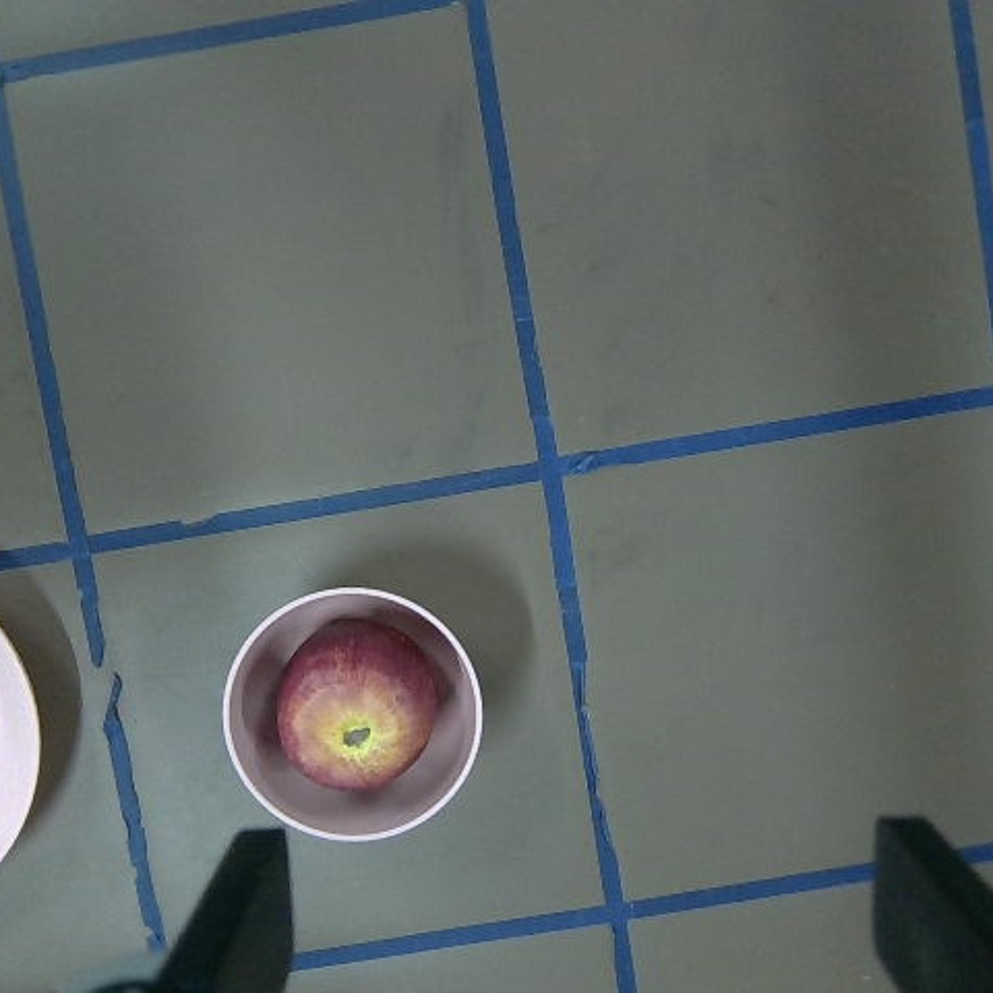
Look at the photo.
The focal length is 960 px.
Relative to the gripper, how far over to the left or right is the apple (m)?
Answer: 0.082 m left.
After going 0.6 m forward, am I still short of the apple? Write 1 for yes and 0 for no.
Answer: 0
